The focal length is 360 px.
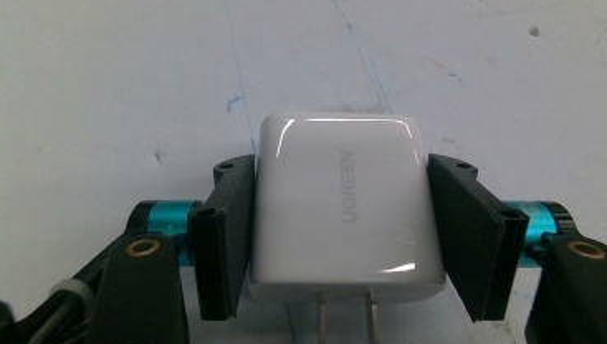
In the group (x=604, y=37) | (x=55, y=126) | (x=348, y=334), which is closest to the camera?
(x=348, y=334)

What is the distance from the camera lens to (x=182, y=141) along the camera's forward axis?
129 mm

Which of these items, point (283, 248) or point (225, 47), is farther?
point (225, 47)

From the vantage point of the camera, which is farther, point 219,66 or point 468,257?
point 219,66

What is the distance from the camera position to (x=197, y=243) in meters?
0.070

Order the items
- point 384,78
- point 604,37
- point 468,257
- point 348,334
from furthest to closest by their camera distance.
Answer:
point 604,37, point 384,78, point 348,334, point 468,257

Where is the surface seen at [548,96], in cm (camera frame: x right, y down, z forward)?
(10.6, -3.3, 15.3)

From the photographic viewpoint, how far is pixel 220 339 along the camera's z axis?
98 mm

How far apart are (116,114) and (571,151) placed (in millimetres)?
175

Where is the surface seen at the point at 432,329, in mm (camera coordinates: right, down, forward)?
(38, 46, 102)

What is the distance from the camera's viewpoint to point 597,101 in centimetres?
15.4

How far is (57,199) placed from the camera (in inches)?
4.52

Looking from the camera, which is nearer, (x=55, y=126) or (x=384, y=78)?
(x=55, y=126)

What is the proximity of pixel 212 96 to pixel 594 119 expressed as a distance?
6.23 inches

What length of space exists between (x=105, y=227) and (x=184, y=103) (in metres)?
0.053

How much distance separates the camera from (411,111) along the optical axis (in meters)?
0.143

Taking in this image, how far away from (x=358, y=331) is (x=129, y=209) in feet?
0.261

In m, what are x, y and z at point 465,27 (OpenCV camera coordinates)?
(0.078, -0.070, 0.173)

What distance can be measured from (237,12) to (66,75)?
0.075m

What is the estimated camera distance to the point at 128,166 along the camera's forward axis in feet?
0.402

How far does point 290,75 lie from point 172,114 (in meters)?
0.049

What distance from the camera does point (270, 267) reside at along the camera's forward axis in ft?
0.265

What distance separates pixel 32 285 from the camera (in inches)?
3.99
